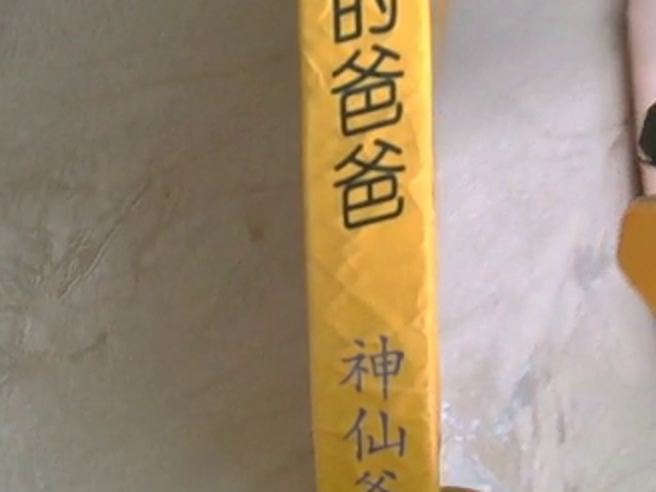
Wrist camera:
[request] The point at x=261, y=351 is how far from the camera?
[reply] roughly 19.5 cm
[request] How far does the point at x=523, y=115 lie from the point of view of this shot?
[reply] roughly 25.7 cm
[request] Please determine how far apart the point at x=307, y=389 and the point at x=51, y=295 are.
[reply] roughly 7.1 cm
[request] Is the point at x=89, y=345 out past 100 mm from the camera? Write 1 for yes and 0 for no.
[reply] 1
